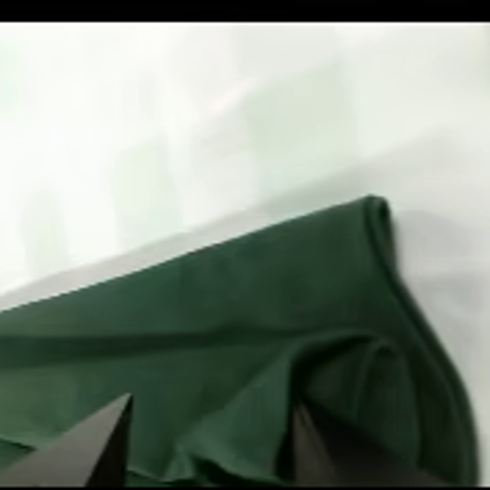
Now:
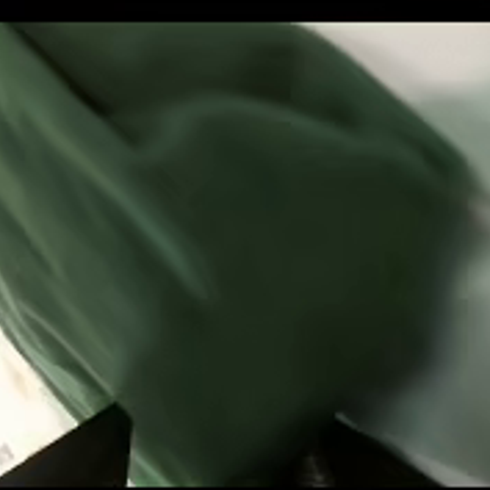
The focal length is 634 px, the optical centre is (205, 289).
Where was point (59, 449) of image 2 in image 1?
on the gripper
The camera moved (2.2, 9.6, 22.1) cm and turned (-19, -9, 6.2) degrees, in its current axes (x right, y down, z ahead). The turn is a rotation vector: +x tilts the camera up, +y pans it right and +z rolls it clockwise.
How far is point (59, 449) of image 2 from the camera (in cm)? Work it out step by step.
Match in image 1: it moves with the camera, so can't triangulate
Depth by eye: about 14.8 cm
